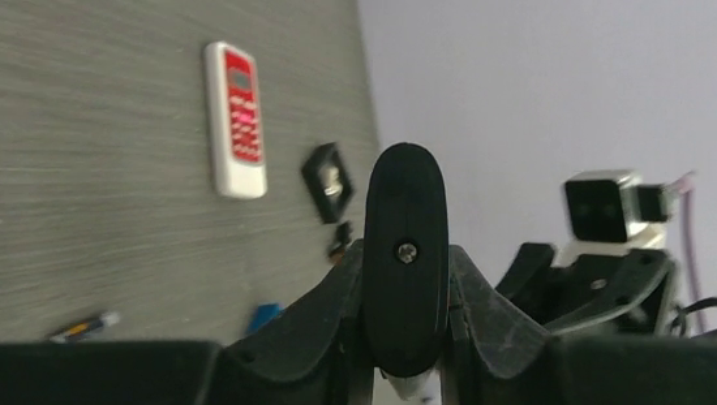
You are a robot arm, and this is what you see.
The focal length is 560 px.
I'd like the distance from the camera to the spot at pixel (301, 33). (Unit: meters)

0.673 meters.

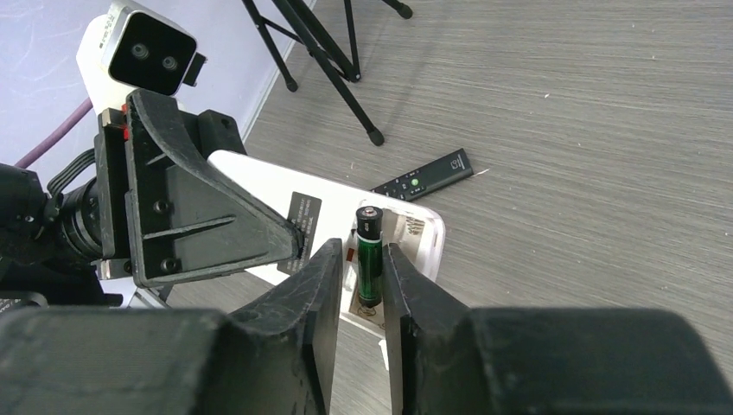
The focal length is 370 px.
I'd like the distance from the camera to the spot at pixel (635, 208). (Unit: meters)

0.376 meters.

